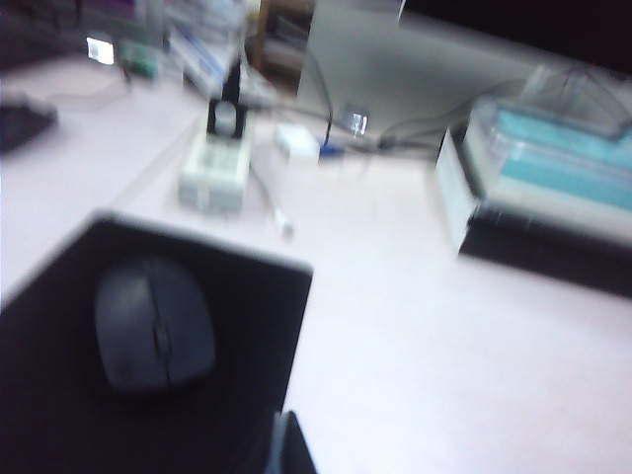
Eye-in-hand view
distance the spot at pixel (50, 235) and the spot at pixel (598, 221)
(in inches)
Somewhere around 19.1 inches.
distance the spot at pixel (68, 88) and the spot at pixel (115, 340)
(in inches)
Somewhere around 16.7 inches.
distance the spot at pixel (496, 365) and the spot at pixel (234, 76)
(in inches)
Somewhere around 13.3 inches.
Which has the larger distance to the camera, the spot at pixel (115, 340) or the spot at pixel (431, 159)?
The spot at pixel (431, 159) is the more distant one.
